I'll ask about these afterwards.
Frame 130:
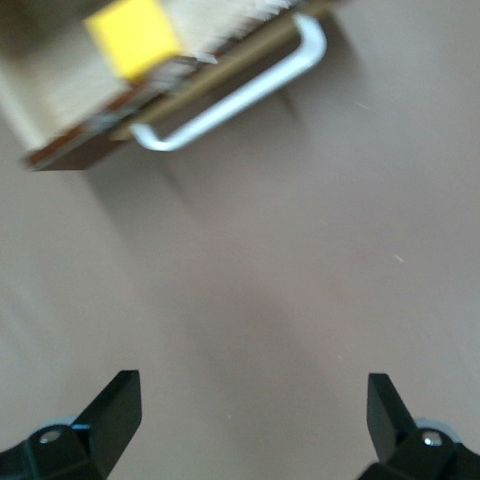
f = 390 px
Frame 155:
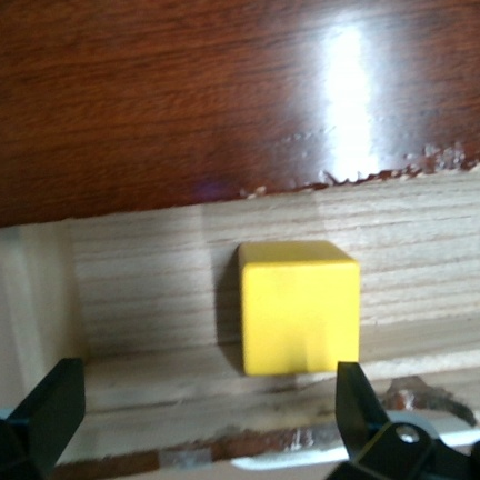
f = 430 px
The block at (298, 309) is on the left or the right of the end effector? right
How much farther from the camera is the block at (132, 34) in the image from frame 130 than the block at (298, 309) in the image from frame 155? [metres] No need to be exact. 0.11 m
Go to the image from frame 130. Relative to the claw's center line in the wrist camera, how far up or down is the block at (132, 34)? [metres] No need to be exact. 0.20 m up
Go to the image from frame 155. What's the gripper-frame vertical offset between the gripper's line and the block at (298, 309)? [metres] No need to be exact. 0.02 m up
